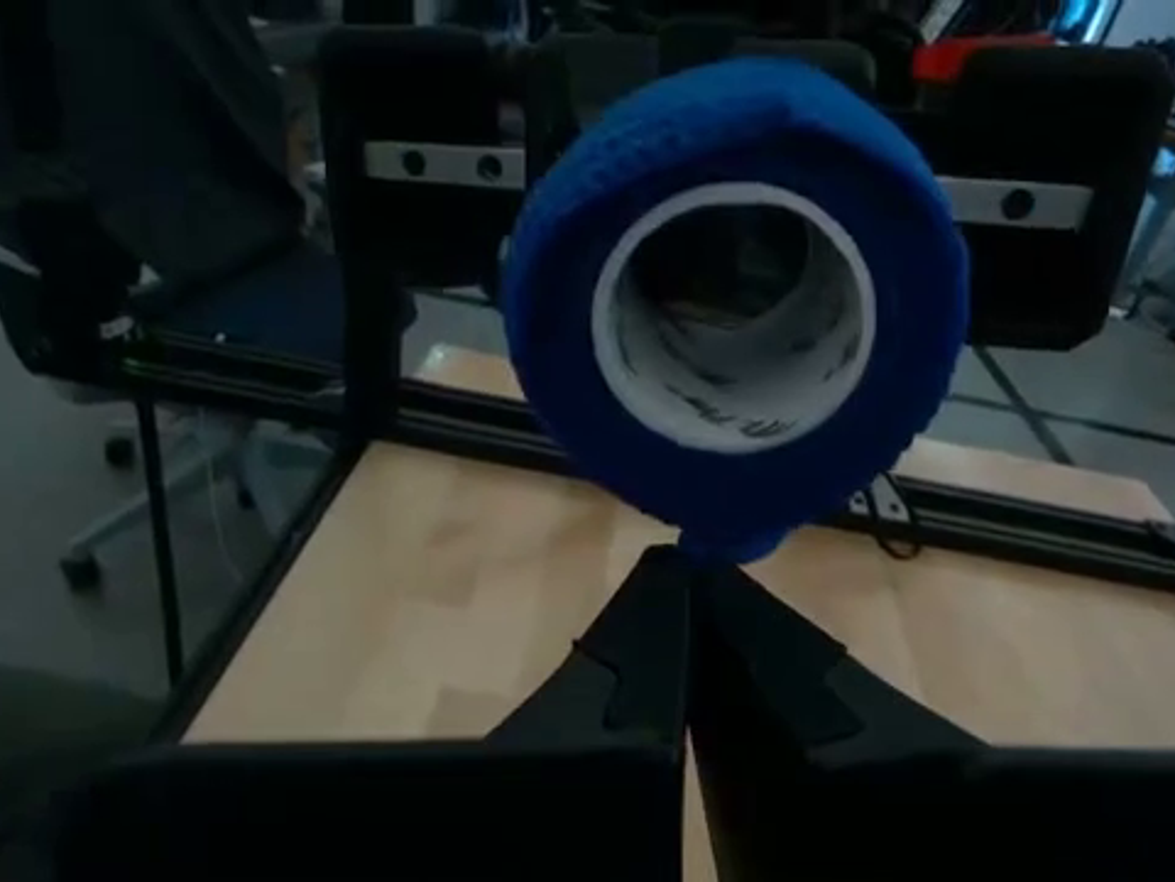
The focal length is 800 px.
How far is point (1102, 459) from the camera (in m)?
2.739
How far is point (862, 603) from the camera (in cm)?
58.3
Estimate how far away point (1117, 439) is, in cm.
288.6
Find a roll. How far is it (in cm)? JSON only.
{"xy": [733, 400], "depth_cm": 9.5}
